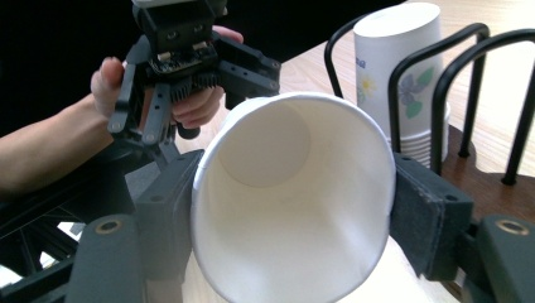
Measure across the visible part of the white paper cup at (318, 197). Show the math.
True size ≈ 6.1 cm
Opposite edges: (193, 197), (393, 197)
Apparent size = 393 − 193 = 200 px
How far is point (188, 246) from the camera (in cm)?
7.7
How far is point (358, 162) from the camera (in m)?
0.096
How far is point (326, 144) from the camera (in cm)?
12.1
